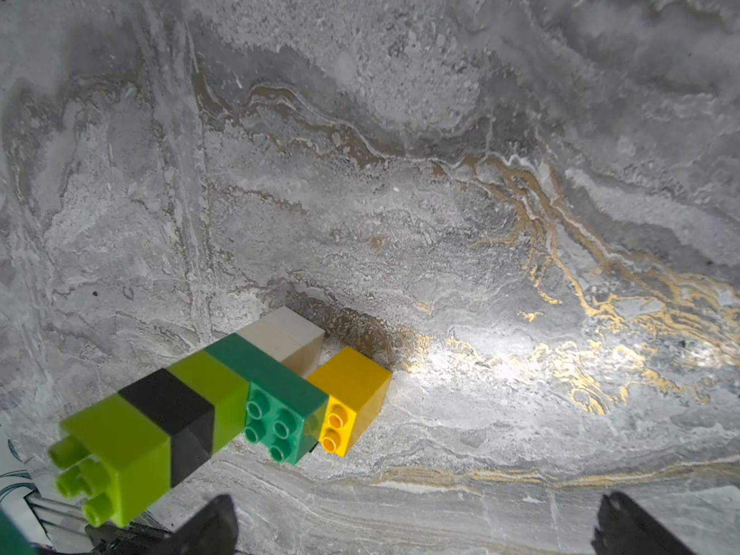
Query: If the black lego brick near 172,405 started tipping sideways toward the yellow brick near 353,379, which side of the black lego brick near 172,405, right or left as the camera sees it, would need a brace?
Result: right
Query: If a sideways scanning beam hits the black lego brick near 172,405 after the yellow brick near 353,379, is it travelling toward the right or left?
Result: left
